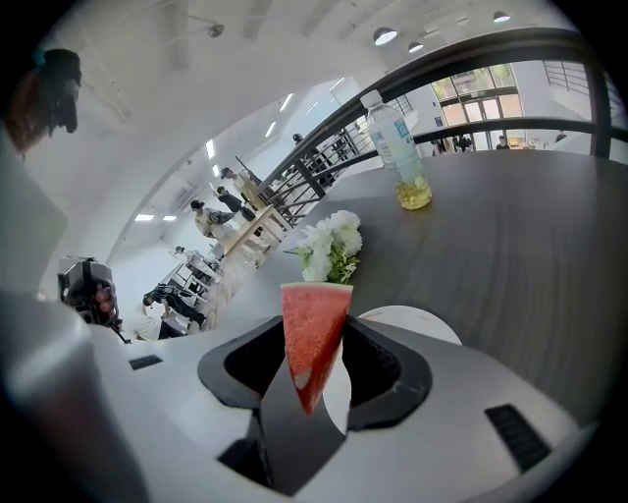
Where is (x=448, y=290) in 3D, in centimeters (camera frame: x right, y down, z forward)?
(14.7, 4.8, 12.7)

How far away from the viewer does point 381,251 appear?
230 millimetres

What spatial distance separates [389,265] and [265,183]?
1.691 meters

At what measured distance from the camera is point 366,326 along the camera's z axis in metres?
0.079

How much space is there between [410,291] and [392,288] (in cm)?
2.5

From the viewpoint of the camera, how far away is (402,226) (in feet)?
0.766

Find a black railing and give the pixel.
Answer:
(470, 59)

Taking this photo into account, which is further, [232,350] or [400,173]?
[400,173]

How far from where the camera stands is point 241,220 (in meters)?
2.138

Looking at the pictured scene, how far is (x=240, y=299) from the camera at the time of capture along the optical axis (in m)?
0.433

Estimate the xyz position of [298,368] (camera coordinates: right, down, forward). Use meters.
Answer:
(-0.009, 0.073, 0.074)

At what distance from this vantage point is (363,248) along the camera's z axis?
0.262m

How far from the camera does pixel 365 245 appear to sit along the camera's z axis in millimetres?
264

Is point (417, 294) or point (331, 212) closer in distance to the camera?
point (417, 294)

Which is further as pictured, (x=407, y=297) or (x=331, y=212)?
(x=331, y=212)

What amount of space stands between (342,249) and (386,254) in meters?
0.071

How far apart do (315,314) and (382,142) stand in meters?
0.236

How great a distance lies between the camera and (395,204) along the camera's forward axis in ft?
0.931
